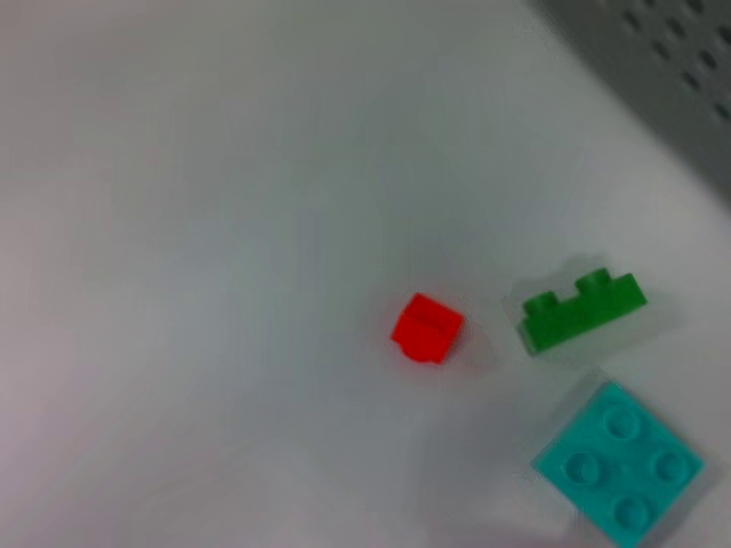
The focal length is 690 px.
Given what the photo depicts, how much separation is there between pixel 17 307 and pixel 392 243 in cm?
11.7

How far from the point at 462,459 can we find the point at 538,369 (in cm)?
3.4

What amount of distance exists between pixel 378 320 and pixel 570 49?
0.335ft

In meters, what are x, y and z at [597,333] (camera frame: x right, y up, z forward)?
(0.065, -0.016, 0.202)

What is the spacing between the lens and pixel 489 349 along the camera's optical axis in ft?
0.67

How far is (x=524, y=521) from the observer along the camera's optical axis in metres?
0.19

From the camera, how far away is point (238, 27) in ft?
0.74

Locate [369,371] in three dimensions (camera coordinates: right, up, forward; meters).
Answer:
(-0.001, -0.028, 0.204)

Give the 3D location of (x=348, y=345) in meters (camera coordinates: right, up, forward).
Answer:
(-0.007, -0.020, 0.206)

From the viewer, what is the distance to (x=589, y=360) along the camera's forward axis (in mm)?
201

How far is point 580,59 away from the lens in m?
0.21

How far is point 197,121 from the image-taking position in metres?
0.22

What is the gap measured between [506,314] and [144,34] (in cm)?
14.7

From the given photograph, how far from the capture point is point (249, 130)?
0.22 m

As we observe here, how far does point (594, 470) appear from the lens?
0.615 feet

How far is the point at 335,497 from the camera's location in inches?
7.79

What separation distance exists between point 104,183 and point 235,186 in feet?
0.14

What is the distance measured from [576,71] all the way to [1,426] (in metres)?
0.20

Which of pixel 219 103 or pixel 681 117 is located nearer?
pixel 681 117
